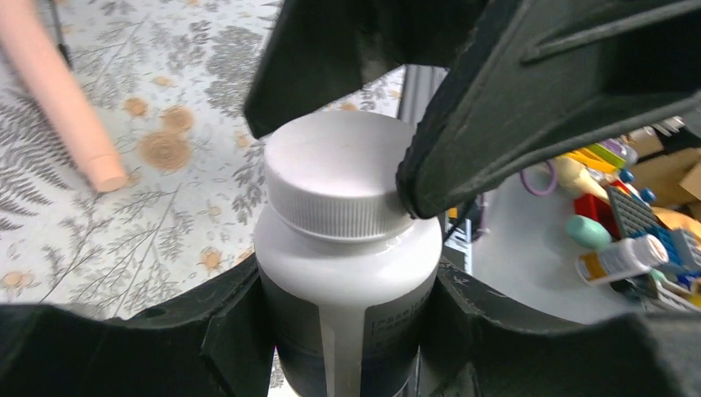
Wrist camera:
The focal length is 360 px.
range to pixel <403, 341>	9.7 centimeters.
distance camera to pixel <544, 230>	57.1 centimeters.
nearer item, pixel <269, 308> vs pixel <145, 165>	Pixel <269, 308>.
distance from camera to pixel <166, 314>	7.3 centimeters.
pixel <183, 219> camera distance	32.8 centimeters.
pixel <624, 232> observed depth	56.1 centimeters.
